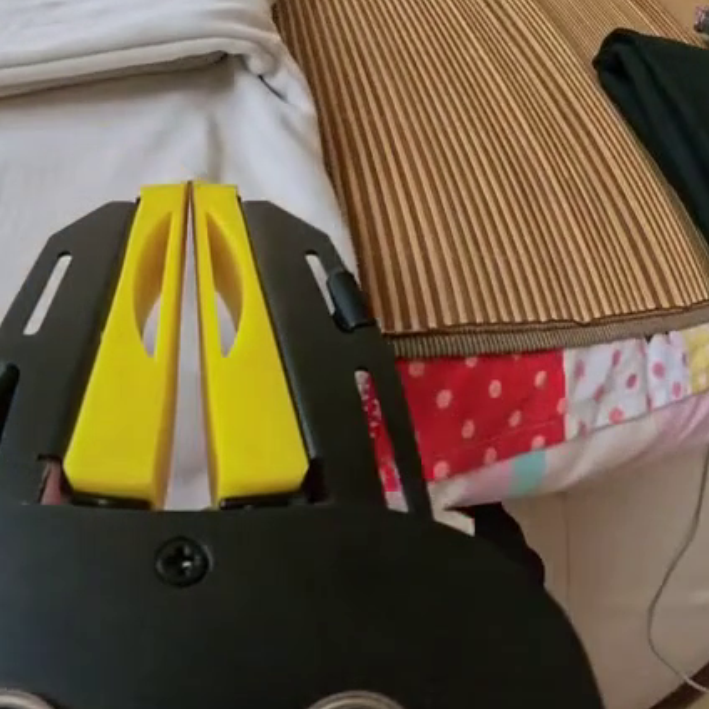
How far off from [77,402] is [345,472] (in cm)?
4.2

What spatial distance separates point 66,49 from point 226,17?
0.371ft

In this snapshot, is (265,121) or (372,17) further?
(372,17)

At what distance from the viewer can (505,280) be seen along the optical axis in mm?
266

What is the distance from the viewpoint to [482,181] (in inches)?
11.46

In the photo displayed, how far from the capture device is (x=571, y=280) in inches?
11.10

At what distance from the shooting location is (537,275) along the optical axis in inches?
10.82

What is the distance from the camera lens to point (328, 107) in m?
0.280

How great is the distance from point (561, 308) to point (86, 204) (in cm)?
26.7

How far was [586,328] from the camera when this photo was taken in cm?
27.1

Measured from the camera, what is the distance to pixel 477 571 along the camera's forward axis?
6.2 centimetres

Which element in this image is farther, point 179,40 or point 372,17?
point 372,17

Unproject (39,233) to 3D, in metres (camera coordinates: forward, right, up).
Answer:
(0.187, -0.151, 0.053)

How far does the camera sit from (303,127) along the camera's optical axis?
0.796ft

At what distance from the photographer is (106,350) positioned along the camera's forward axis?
0.235 feet

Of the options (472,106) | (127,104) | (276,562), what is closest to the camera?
(276,562)

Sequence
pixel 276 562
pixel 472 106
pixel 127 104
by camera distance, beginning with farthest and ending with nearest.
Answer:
pixel 472 106
pixel 127 104
pixel 276 562

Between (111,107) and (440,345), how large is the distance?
0.226 m

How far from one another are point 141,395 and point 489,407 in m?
0.205

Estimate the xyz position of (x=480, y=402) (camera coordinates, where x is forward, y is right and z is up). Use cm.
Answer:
(24.5, 6.3, -2.5)

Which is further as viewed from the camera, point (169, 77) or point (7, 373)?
point (169, 77)

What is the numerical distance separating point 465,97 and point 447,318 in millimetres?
187

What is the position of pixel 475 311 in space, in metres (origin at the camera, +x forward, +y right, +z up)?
(0.250, 0.063, 0.019)
